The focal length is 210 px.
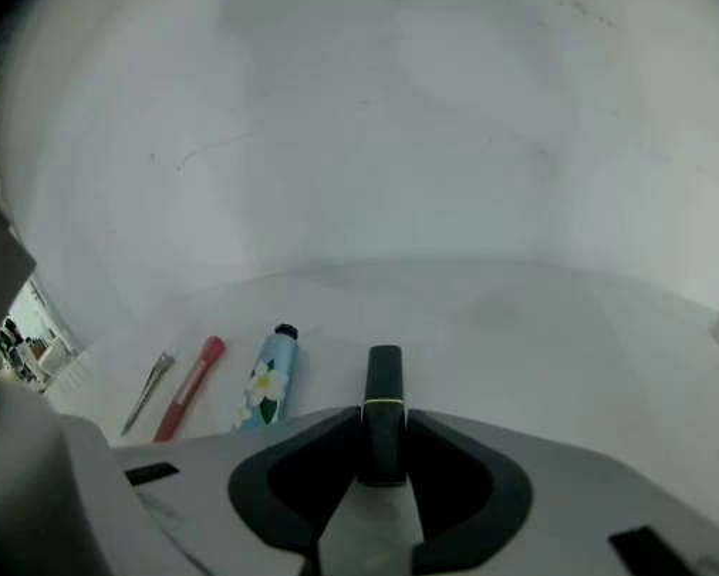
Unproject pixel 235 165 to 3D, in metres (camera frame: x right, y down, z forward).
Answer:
(-0.148, -0.143, 0.222)

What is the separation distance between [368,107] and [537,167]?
0.578 ft

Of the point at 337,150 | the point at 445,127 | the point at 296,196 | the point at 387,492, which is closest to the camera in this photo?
the point at 387,492

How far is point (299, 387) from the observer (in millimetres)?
131

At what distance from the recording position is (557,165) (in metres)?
0.149

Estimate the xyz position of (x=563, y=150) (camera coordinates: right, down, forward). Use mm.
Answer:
(198, -145, 139)

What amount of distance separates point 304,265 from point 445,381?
0.216 metres

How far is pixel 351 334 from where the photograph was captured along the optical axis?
0.163m

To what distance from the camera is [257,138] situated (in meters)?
0.203

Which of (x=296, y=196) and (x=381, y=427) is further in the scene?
(x=296, y=196)

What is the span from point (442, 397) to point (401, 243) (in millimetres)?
171

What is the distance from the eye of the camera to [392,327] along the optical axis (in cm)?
16.1

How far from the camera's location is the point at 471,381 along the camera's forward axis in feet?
0.363

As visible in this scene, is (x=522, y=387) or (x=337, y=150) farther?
(x=337, y=150)

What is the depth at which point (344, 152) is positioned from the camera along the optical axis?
0.198 metres

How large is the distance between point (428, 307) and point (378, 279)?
66 mm

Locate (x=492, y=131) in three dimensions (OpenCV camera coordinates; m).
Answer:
(0.120, -0.151, 0.155)

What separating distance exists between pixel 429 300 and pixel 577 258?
20.8 centimetres

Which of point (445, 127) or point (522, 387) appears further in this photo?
point (445, 127)

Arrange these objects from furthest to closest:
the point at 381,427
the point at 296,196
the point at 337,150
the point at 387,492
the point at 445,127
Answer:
the point at 296,196
the point at 337,150
the point at 445,127
the point at 381,427
the point at 387,492

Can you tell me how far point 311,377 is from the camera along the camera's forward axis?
0.447 feet

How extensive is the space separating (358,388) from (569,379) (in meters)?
0.136

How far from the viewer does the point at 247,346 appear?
0.565ft
